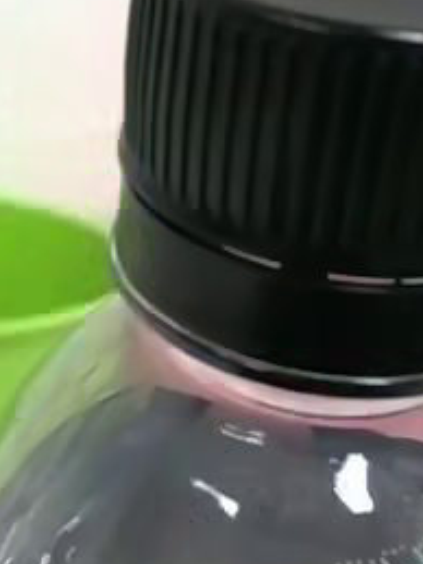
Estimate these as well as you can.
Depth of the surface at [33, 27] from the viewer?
approx. 37.1 cm

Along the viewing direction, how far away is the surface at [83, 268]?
approx. 33.8 cm

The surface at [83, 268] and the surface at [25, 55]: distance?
approx. 10.1 cm

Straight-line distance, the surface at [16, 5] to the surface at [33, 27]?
approx. 1.1 cm

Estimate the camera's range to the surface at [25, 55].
approx. 37.3 cm

